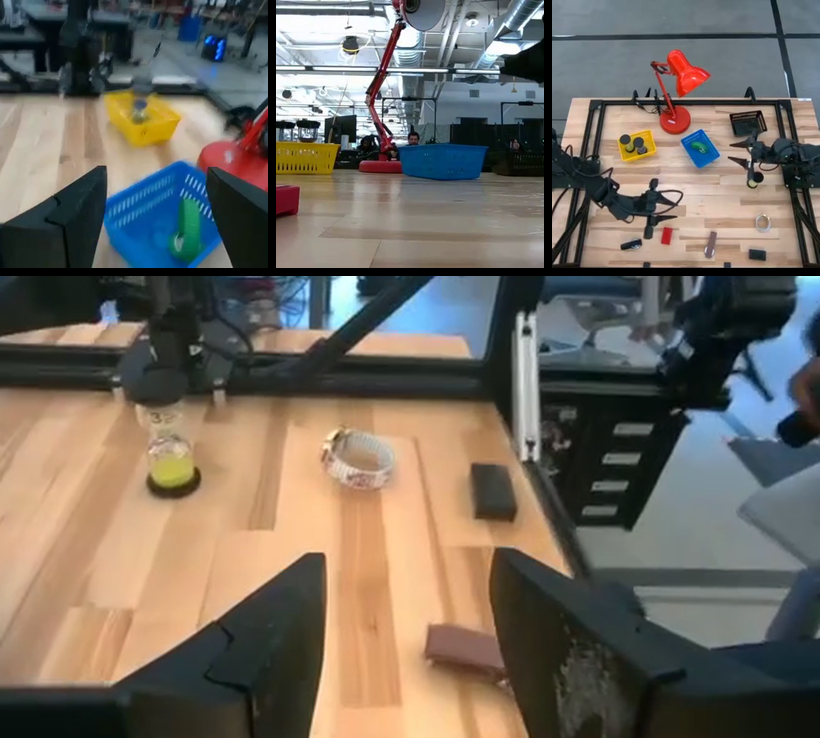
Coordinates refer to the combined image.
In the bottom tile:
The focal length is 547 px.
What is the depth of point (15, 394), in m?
0.582
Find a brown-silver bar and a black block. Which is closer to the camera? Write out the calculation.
Brown-silver bar: pixel (464, 649), depth ~ 33.6 cm
Black block: pixel (493, 488), depth ~ 47.6 cm
Compare the depths: 33.6 < 47.6
Closer: brown-silver bar
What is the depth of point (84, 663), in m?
0.337
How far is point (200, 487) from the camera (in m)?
0.477
